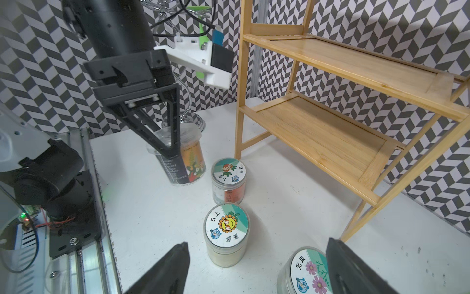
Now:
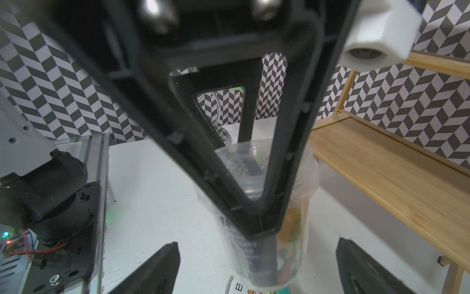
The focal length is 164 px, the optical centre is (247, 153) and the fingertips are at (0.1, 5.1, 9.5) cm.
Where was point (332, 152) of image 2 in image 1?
[276, 124]
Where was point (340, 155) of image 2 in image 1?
[282, 126]
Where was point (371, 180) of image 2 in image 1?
[300, 141]
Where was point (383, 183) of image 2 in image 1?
[308, 142]
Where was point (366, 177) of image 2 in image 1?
[297, 139]
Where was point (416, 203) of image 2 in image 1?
[326, 152]
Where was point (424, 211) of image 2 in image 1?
[330, 156]
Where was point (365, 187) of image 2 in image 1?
[293, 145]
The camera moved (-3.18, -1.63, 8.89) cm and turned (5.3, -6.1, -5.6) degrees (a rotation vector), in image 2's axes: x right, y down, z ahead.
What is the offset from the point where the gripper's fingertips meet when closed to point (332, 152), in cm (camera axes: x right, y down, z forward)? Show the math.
Same point in image 1: (276, 124)
Lens distortion: small
Without the rotation = (276, 124) rotated by (-5.3, 6.1, 5.6) degrees = (296, 143)
Shift in x = 296 − 332 = -36 px
Pixels from centre = 296 − 247 = 49 px
Depth = (focal length × move right − pixels from centre × move ahead) ÷ shift = (164 × (-3.18) − 49 × 8.89) ÷ (-36) = (-521.52 − 435.61) ÷ (-36) = -957.13 ÷ (-36) = 26.6 cm
Right of the camera ≈ 13.6 cm
Down from the camera ≈ -0.3 cm
Offset = (right, down, depth) − fingertips = (13.6, -0.3, 26.6) − (0.1, 5.1, 9.5) = (13.5, -5.4, 17.1) cm
If I closed now, would that point be between the fingertips? no
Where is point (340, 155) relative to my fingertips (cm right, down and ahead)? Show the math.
Same point in image 1: (282, 126)
Lens distortion: small
Without the rotation = (282, 126) rotated by (-5.3, 6.1, 5.6) degrees = (302, 145)
Shift in x = 302 − 340 = -38 px
Pixels from centre = 302 − 247 = 55 px
Depth = (focal length × move right − pixels from centre × move ahead) ÷ shift = (164 × (-3.18) − 55 × 8.89) ÷ (-38) = (-521.52 − 488.95) ÷ (-38) = -1010.47 ÷ (-38) = 26.6 cm
Right of the camera ≈ 14.9 cm
Down from the camera ≈ 0.1 cm
Offset = (right, down, depth) − fingertips = (14.9, 0.1, 26.6) − (0.1, 5.1, 9.5) = (14.8, -5.0, 17.1) cm
If I closed now, would that point be between the fingertips? no
